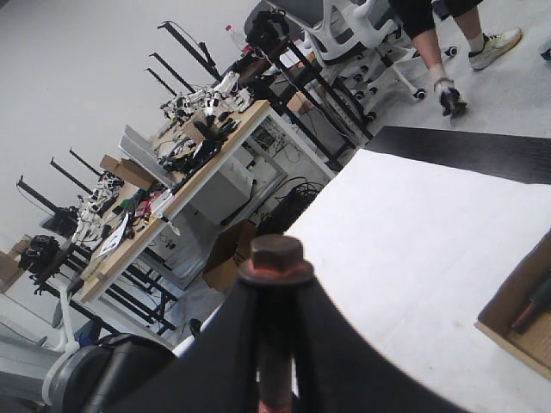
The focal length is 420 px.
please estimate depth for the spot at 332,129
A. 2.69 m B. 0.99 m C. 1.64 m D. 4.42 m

A

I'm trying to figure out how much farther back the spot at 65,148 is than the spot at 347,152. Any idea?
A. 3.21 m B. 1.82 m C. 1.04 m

B

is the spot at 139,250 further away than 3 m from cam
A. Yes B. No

B

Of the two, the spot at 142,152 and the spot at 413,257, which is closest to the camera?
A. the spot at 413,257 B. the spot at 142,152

A

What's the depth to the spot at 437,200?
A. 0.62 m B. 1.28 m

A

